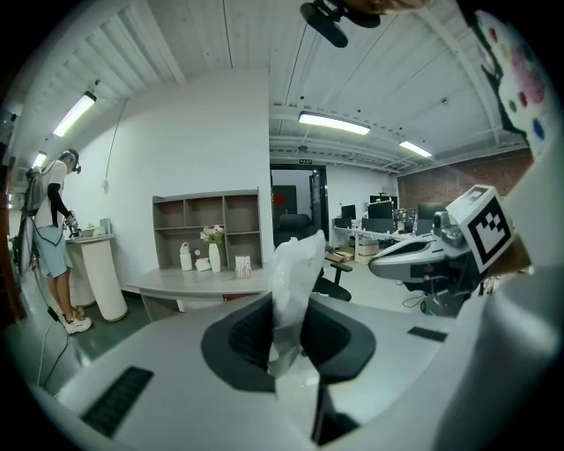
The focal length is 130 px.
I need to know if the spot at pixel column 228, row 194 is closer than 45 cm to the camera. Answer in JSON. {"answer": false}
What is the distance between the spot at pixel column 173, row 184 and the spot at pixel column 180, row 264, measured point to point in cm? Answer in JSON. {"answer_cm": 69.9}
which is deeper the spot at pixel column 180, row 264 or the spot at pixel column 333, row 177
Answer in JSON. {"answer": "spot at pixel column 333, row 177"}
Which is closer to where the photo was taken from, the spot at pixel column 399, row 204 or the spot at pixel column 205, row 285? Answer in JSON. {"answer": "spot at pixel column 205, row 285"}
